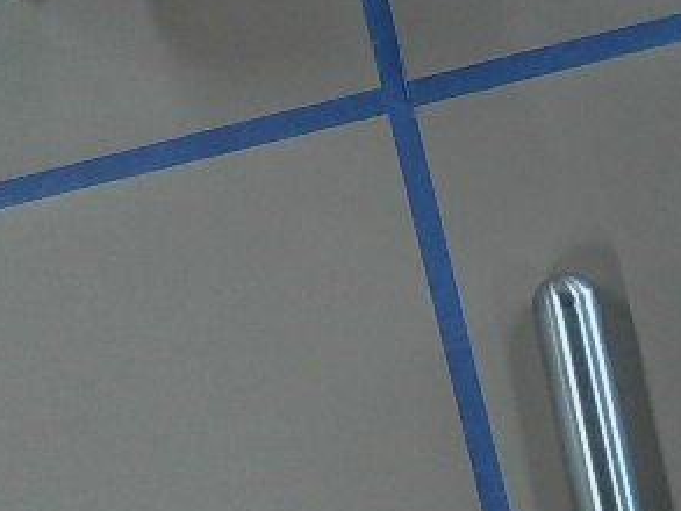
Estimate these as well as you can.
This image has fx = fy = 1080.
**In this picture, how far from the camera is point x=112, y=161?**
41.4 centimeters.

**how far away is point x=201, y=133 from the camera in this shot**
41.0 centimeters.

**Report the depth value at point x=531, y=400.**
38.6 centimeters.

**What's the z-distance of point x=252, y=493 from the camera?**
40.0 centimeters.

**Let me know the depth of point x=203, y=17.**
41.2 centimeters.

